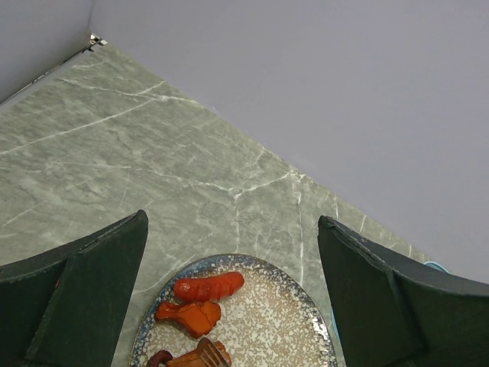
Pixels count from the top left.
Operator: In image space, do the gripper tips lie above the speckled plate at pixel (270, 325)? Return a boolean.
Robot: true
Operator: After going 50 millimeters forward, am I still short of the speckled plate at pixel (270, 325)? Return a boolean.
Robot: false
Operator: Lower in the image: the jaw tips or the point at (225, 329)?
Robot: the point at (225, 329)
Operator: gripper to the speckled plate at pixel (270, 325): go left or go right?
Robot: right
